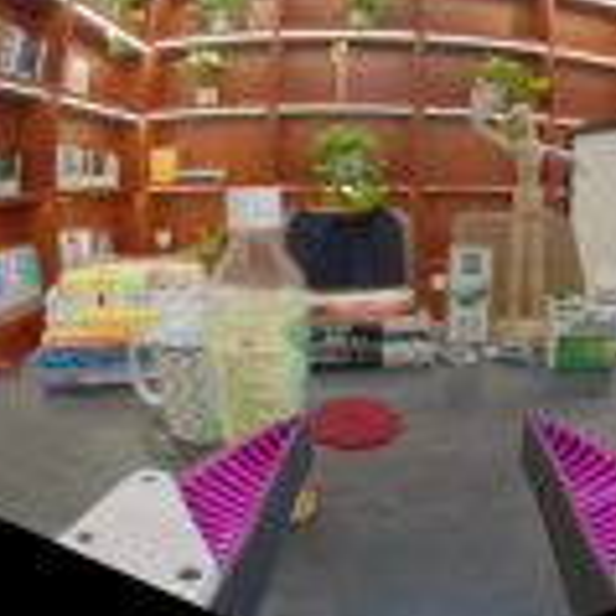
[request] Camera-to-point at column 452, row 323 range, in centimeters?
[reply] 58.5 cm
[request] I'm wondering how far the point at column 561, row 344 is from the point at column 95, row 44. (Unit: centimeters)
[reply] 261.2 cm
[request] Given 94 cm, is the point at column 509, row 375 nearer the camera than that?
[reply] yes
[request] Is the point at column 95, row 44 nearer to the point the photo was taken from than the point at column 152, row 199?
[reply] yes
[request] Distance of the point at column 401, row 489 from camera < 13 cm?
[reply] no
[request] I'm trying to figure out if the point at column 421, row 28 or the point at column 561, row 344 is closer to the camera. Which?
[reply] the point at column 561, row 344
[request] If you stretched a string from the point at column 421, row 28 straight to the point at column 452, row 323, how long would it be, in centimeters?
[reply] 221.7 cm
